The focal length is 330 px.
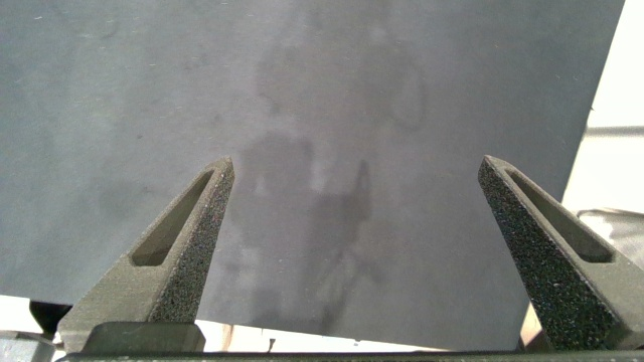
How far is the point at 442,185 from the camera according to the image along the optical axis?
0.328 metres

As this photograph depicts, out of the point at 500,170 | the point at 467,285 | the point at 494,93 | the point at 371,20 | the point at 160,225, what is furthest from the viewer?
the point at 467,285

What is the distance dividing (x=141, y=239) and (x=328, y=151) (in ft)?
0.758

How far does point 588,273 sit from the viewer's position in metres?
0.075

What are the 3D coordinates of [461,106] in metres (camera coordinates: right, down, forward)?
(0.132, -0.074, 0.319)

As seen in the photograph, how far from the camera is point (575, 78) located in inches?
13.16

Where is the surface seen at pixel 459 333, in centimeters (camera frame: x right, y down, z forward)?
(14.6, 16.7, 35.7)

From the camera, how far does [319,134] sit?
0.987 ft

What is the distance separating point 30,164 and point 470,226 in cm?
40.5

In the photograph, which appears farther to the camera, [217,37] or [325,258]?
[325,258]

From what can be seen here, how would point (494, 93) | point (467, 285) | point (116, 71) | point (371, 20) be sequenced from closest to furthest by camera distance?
point (116, 71)
point (371, 20)
point (494, 93)
point (467, 285)

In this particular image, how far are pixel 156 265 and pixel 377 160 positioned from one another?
0.254 metres

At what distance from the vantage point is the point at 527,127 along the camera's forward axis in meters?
0.334

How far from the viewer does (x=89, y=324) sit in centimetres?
6.4

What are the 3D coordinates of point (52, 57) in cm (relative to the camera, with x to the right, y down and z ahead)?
(-21.7, -9.8, 25.8)

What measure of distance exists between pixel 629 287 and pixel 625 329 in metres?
0.012

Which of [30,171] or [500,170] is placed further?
[30,171]

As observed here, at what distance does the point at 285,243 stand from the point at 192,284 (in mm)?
225

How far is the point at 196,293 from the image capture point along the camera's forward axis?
0.300ft

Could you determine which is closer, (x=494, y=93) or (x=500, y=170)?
(x=500, y=170)

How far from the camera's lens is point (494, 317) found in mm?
361

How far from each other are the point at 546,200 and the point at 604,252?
2.0cm

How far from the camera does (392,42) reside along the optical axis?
0.981 ft
